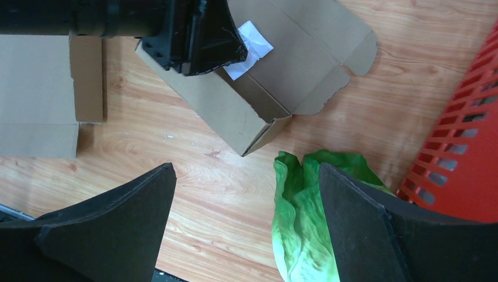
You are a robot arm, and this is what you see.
To avoid the small white packet at (260, 47), the gripper should sidestep left.
To line up with the small cardboard box at (322, 39), the gripper should sidestep right.
